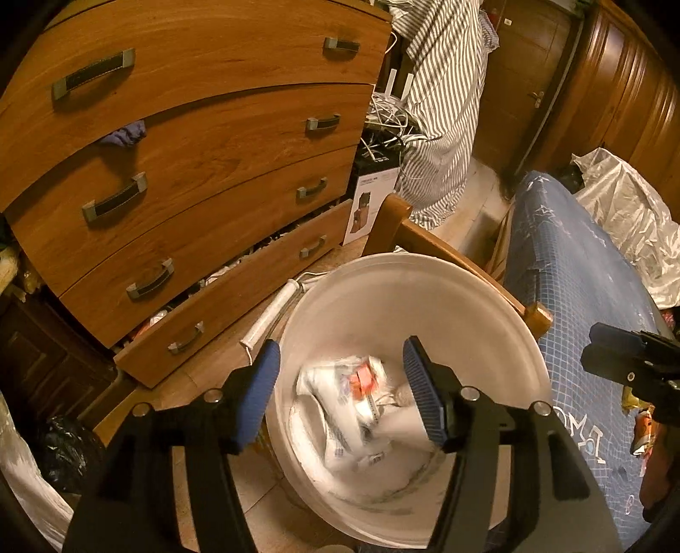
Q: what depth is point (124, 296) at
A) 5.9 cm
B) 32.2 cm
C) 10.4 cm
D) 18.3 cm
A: B
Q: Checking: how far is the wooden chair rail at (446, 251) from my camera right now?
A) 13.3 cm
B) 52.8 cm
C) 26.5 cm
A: C
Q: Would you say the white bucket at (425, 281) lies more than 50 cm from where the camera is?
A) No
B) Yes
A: A
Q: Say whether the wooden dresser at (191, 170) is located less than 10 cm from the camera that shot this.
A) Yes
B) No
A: B
